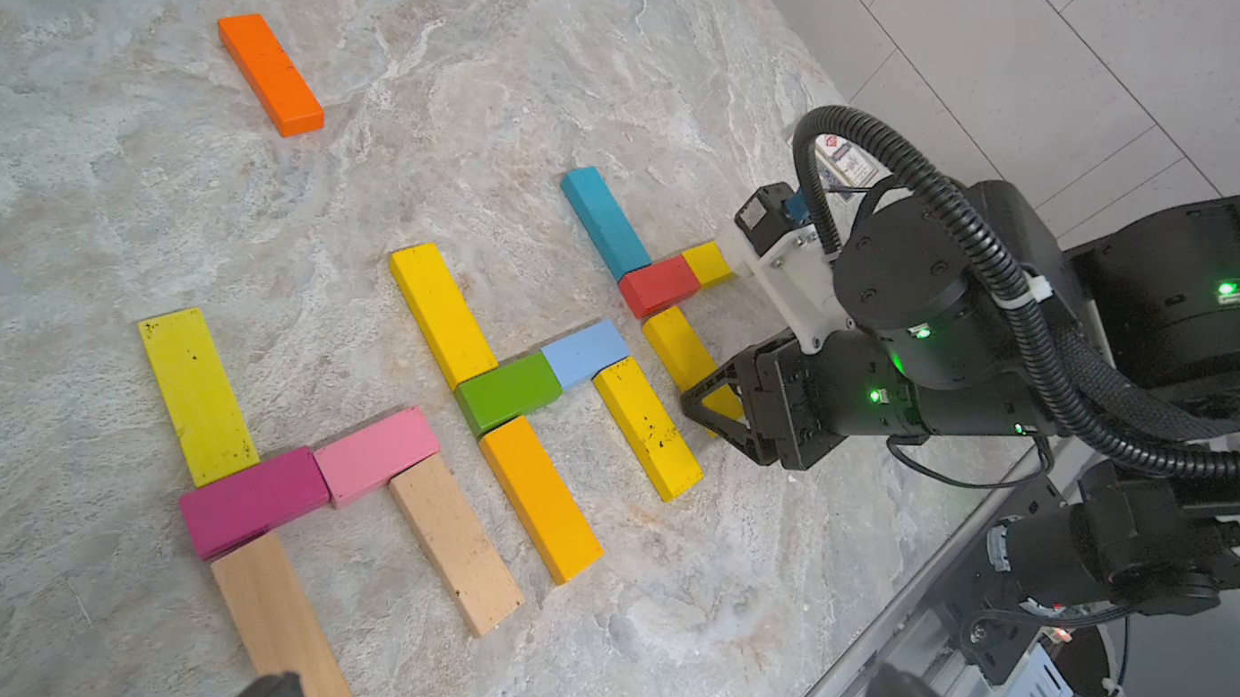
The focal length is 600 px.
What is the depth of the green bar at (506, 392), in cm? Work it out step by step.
Actual size ≈ 6.0 cm
Edges: (463, 413), (552, 372)
Size in pixels = √((552 - 463)² + (413 - 372)²) = 98 px
Distance from the camera = focal length · actual size / size in pixels = 600 · 6.0 / 98 = 36.7 cm
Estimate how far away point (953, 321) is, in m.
0.24
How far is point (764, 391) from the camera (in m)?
0.35
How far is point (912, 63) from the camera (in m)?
0.69
